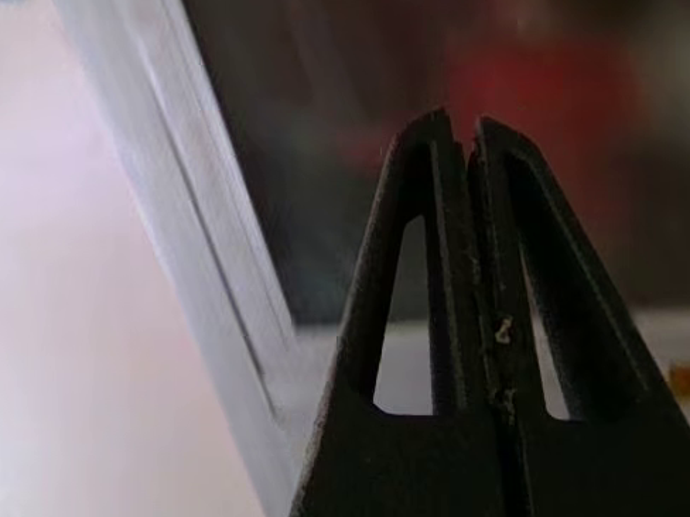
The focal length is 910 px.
Q1. Length of the straight line joining pixel column 293, row 149 and pixel column 106, row 514?
[A] 422 cm [B] 135 cm [C] 77 cm [D] 239 cm
A1. [C] 77 cm

Q2. Say how far pixel column 471, row 68 is from pixel column 118, row 300.
[A] 89 cm [B] 56 cm
A2. [B] 56 cm

Q3. What's the 3D distance pixel column 495, row 21 to pixel column 235, row 117?
[A] 22 cm [B] 47 cm [C] 33 cm [D] 15 cm
A3. [D] 15 cm

Q4. How much distance separates the camera from pixel column 106, row 514?
[A] 227 cm [B] 114 cm
A4. [B] 114 cm

Q5. Camera distance of pixel column 293, row 149?
[A] 52 cm [B] 92 cm
A5. [A] 52 cm

Q6. From this vantage point, how far off is pixel column 235, row 117?
[A] 51 cm [B] 111 cm
A6. [A] 51 cm

Q7. How far away from the viewer does pixel column 118, row 300 sit?
[A] 171 cm [B] 92 cm
A7. [B] 92 cm

Q8. At what distance from the camera does pixel column 471, row 68 appear?
[A] 82 cm [B] 15 cm [C] 47 cm [D] 27 cm
A8. [C] 47 cm

